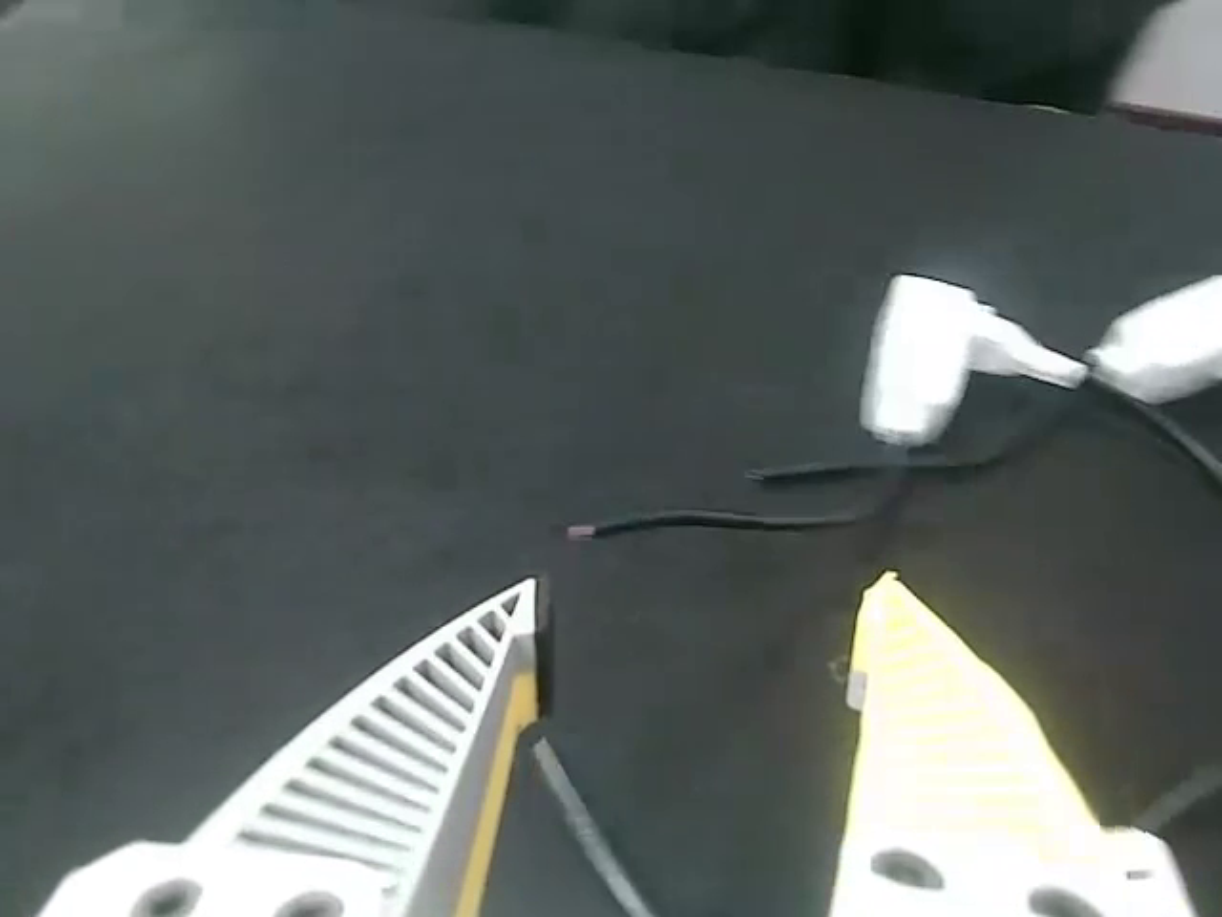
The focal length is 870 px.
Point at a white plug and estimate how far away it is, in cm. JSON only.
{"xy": [1159, 352], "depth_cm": 27.8}
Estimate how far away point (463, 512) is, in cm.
26.5
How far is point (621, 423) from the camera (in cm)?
28.6
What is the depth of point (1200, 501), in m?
0.270
